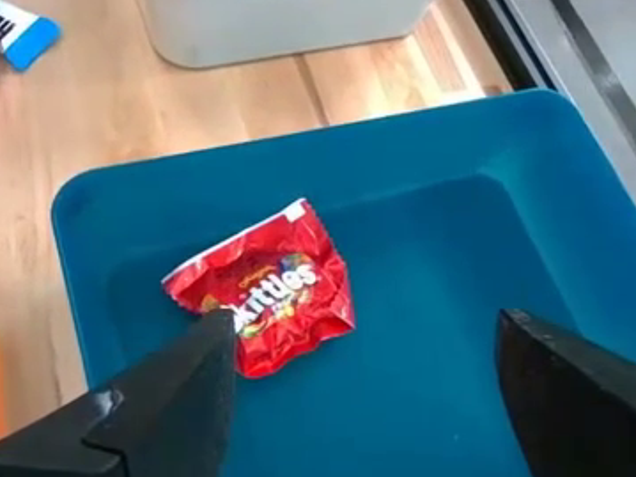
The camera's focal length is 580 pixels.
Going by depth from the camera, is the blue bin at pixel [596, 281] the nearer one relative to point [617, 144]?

Yep

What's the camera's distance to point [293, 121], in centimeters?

Approximately 33.8 cm

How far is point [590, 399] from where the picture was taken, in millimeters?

Approximately 75 mm

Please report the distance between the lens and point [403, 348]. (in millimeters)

Approximately 291 mm

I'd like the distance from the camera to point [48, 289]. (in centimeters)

Approximately 27.0 cm

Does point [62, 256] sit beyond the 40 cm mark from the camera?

Nope

